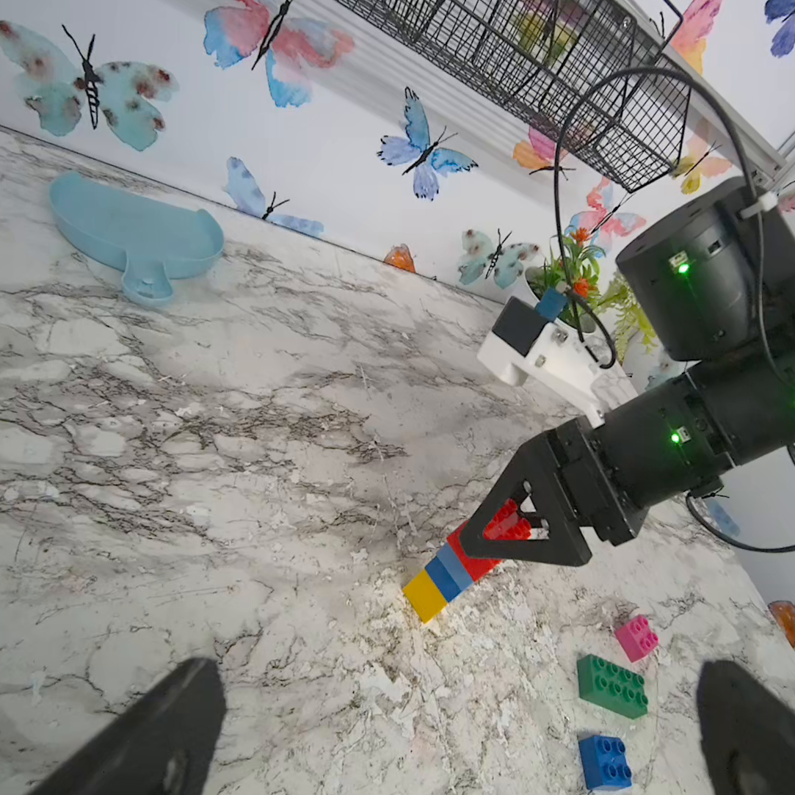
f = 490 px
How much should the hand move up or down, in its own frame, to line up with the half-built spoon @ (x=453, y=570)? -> 7.2 inches down
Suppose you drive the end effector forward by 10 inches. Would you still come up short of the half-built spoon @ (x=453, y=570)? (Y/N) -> N
